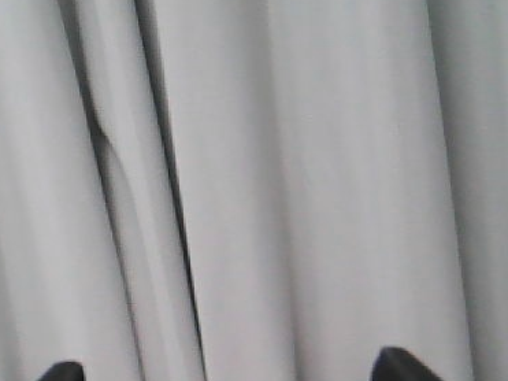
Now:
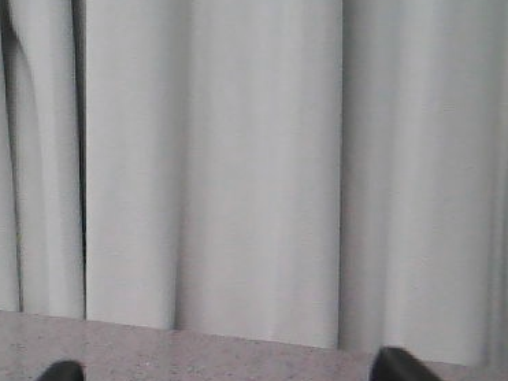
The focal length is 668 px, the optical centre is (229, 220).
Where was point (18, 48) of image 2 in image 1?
[108, 146]
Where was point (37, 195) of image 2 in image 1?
[145, 284]
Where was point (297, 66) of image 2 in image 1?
[391, 125]
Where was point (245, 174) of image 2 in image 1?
[351, 239]
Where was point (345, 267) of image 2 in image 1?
[475, 323]
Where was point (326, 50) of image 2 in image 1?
[420, 102]
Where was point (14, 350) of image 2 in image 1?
out of view
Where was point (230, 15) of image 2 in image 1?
[311, 79]
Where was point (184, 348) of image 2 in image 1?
out of view
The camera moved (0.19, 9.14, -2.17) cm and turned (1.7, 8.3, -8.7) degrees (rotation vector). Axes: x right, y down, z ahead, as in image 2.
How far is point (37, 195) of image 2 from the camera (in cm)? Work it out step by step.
In image 1: (145, 284)
Lens distortion: small
Without the rotation = (145, 284) rotated by (-1.7, -8.3, 8.7) degrees = (33, 285)
Disparity in y = 285 - 195 = 90 px
Pixels from centre = 285 - 220 = 65 px
Depth = (focal length × move down - pixels from centre × move ahead) / disparity = (668 × 9.14 - 65 × (-2.17)) / 90 = (6105.52 - (-141.05)) / 90 = 6246.57 / 90 = 69.4 cm
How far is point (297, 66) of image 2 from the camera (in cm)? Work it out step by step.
In image 1: (391, 125)
Lens distortion: small
Without the rotation = (391, 125) rotated by (-1.7, -8.3, 8.7) degrees = (302, 165)
Disparity in y = 165 - 66 = 99 px
Pixels from centre = 165 - 220 = -55 px
Depth = (focal length × move down - pixels from centre × move ahead) / disparity = (668 × 9.14 - (-55) × (-2.17)) / 99 = (6105.52 - 119.35) / 99 = 5986.17 / 99 = 60.5 cm
